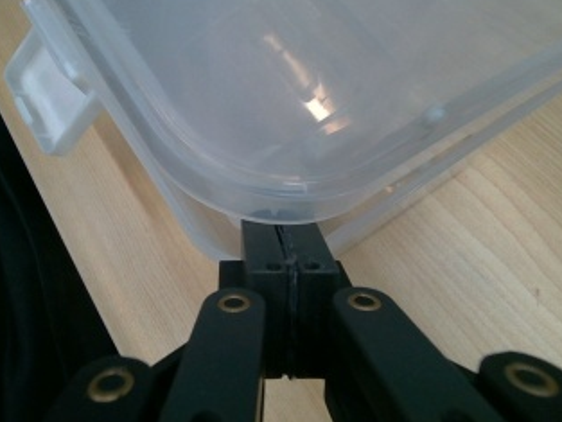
What's the camera depth reading for pixel column 74, row 315?
A: 25.0 centimetres
B: 93.8 centimetres
C: 48.4 centimetres
D: 12.9 centimetres
A
Identify whichever of pixel column 20, row 193 and the latch at pixel column 45, row 79 lies farther from the camera.
A: the latch at pixel column 45, row 79
B: pixel column 20, row 193
B
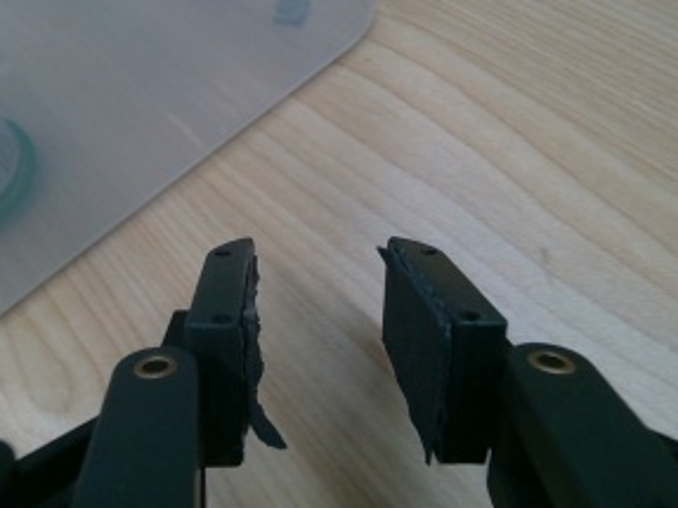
What's the camera depth reading for pixel column 485, row 353?
A: 7.1 centimetres
B: 17.5 centimetres
C: 11.1 centimetres
D: 27.4 centimetres
A
Identify whichever of pixel column 492, row 202 and pixel column 360, row 457 lies farther from the camera.
A: pixel column 492, row 202
B: pixel column 360, row 457
A
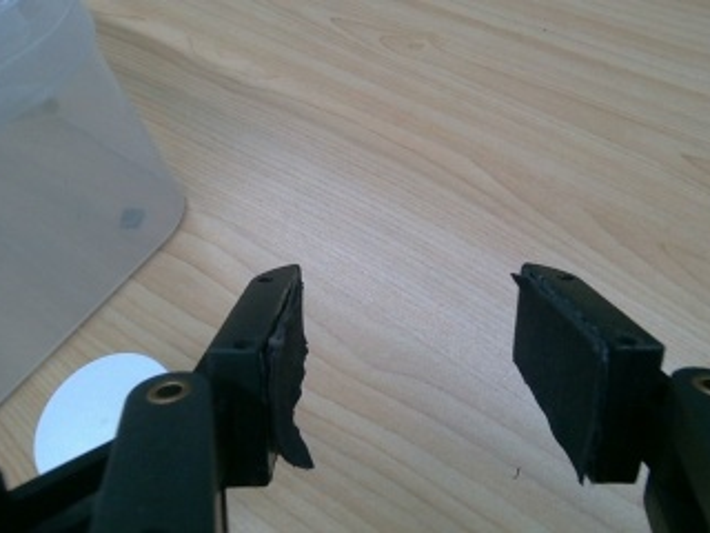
What's the camera depth reading for the box at pixel column 1, row 200?
A: 22.6 centimetres
B: 15.7 centimetres
B
Identify whichever of pixel column 87, row 360 and pixel column 274, row 52 lies farther from the camera.
A: pixel column 87, row 360
B: pixel column 274, row 52
B
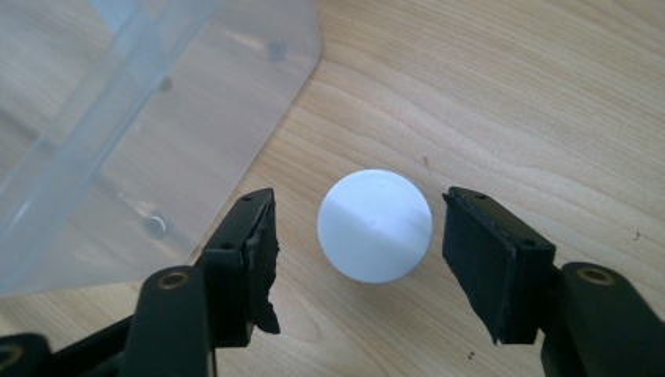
What's the camera depth reading for the small bottle at pixel column 375, row 226?
A: 7.3 centimetres
B: 11.9 centimetres
C: 2.8 centimetres
D: 4.5 centimetres
B
Identify whichever of pixel column 510, row 30 and pixel column 535, row 347 lies farther from the camera.
A: pixel column 535, row 347
B: pixel column 510, row 30
B
